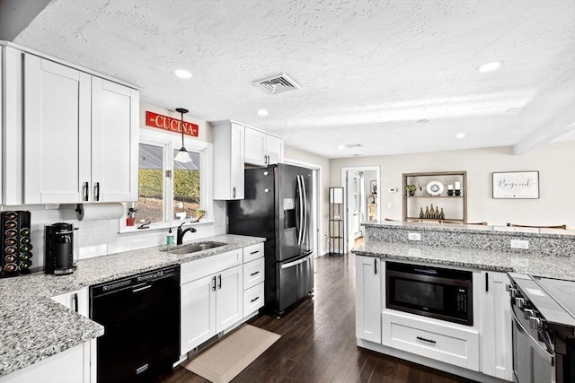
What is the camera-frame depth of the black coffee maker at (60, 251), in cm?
188.0
